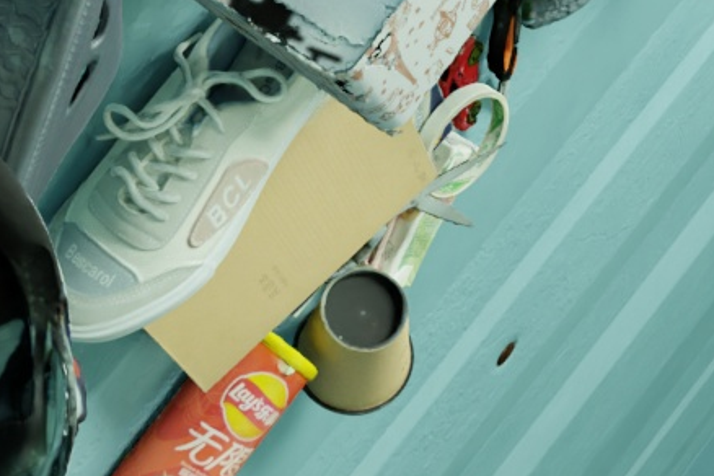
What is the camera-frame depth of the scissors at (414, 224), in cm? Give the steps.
Edges: (470, 141), (374, 269)
Real size across the view ≈ 10.9 cm
Apparent size = √((470 - 374)² + (269 - 141)²) = 160 px
Focal length ≈ 1500 px
Depth = focal length × real size / apparent size = 1500 × 10.9 / 160 = 102.2 cm
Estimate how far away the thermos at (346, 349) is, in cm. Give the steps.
Edges: (353, 268), (353, 414)
Real size across the view ≈ 10.6 cm
Apparent size = 414 - 268 = 146 px
Depth = focal length × real size / apparent size = 1500 × 10.6 / 146 = 108.9 cm
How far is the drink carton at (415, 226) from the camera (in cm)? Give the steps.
Edges: (474, 141), (382, 272)
Real size across the view ≈ 11.8 cm
Apparent size = √((474 - 382)² + (272 - 141)²) = 160 px
Depth = focal length × real size / apparent size = 1500 × 11.8 / 160 = 110.6 cm
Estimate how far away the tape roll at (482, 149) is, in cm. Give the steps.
Edges: (504, 93), (428, 193)
Real size across the view ≈ 8.8 cm
Apparent size = √((504 - 428)² + (193 - 93)²) = 126 px
Depth = focal length × real size / apparent size = 1500 × 8.8 / 126 = 104.8 cm
